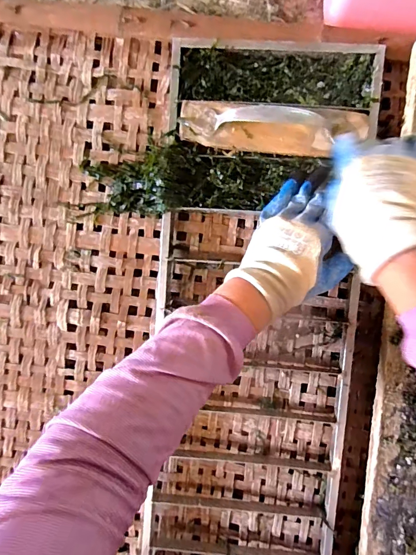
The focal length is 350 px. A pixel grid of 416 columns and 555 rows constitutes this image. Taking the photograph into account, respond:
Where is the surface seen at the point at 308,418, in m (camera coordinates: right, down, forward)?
(0.135, 0.188, 0.431)

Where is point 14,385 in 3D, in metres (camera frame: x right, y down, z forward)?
(-0.255, 0.150, 0.483)

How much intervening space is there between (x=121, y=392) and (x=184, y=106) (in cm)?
33.1

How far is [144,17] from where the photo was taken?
18.21 inches

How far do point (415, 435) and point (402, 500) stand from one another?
0.274ft

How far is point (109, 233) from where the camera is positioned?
471mm

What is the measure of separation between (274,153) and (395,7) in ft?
0.824

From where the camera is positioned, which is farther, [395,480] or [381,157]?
[395,480]

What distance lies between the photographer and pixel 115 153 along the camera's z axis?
0.472 m

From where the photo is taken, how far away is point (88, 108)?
18.79 inches

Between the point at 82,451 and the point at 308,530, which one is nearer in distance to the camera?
the point at 82,451

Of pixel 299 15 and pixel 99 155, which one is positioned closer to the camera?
pixel 99 155

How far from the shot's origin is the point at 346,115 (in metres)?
0.399

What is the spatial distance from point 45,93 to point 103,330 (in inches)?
12.32

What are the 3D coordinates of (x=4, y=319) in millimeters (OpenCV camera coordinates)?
(-264, 61, 482)

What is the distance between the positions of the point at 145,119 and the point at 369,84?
0.904 ft

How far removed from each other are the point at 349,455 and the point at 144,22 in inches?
24.10

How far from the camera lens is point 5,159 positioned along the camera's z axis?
49.1 centimetres

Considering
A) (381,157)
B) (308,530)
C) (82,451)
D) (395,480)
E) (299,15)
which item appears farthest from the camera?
(299,15)

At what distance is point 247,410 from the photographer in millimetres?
450

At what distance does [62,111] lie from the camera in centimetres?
48.1

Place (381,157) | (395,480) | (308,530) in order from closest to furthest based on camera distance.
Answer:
(381,157) < (395,480) < (308,530)

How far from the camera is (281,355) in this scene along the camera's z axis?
1.445ft
